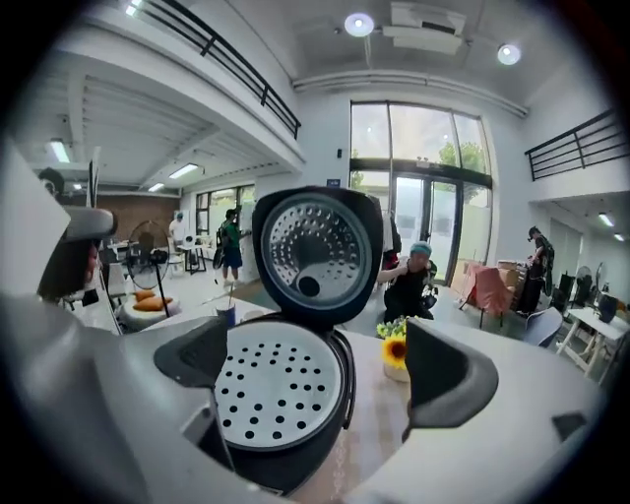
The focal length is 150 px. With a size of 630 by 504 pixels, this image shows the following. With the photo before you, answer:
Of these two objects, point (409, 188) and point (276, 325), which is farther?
point (409, 188)

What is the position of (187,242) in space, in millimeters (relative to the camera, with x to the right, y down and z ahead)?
(-3291, -153, 3154)

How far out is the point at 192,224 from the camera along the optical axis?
15.862 feet

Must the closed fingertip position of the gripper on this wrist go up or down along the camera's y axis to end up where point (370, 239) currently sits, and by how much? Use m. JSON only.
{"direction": "up", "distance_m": 0.067}

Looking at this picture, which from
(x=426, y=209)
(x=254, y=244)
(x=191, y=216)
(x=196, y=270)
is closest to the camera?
(x=254, y=244)

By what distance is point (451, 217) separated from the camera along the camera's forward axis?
2550 mm

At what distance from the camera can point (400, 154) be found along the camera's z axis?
2696 mm

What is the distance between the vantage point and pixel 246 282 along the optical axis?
3160 mm

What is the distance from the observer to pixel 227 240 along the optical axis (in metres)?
2.756

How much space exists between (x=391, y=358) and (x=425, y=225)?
11.185ft

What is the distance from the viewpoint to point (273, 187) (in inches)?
135.85

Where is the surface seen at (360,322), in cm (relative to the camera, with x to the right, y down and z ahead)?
(56.9, 91.7, 169.2)

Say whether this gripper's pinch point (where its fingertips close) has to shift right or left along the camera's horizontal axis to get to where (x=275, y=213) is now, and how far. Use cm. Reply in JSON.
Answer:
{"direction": "left", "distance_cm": 7.2}

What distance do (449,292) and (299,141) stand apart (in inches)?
186.47

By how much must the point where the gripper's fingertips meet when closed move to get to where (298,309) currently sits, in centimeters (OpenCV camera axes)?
(-2.8, 7.9, 20.1)

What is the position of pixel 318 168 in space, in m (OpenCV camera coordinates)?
(0.079, -1.772, 3.069)

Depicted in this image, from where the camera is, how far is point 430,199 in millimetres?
2657

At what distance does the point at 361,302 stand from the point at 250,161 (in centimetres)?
391.5

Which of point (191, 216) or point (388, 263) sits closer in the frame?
point (388, 263)

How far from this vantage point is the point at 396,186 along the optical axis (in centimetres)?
285.9

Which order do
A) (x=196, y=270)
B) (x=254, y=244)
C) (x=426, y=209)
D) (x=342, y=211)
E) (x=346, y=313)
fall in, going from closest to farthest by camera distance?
(x=342, y=211) < (x=346, y=313) < (x=254, y=244) < (x=426, y=209) < (x=196, y=270)

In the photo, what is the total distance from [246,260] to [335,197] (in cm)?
366.4

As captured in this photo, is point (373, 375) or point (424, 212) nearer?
point (373, 375)

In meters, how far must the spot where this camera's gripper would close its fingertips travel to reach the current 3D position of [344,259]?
0.169

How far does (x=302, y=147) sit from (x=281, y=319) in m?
3.784

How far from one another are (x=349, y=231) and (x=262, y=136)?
94.26 inches

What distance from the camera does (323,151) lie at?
2.989 m
